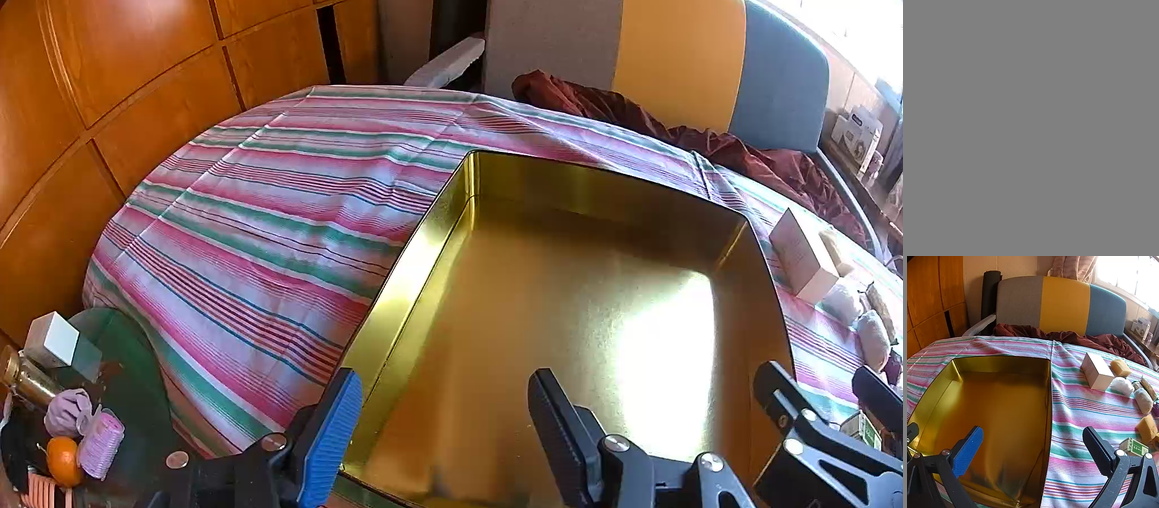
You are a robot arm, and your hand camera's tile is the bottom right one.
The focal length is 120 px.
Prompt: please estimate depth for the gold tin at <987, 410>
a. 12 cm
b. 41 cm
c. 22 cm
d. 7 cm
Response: c

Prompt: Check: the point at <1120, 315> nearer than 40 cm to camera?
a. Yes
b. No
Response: b

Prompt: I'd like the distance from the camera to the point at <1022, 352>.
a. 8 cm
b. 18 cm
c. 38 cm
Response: c

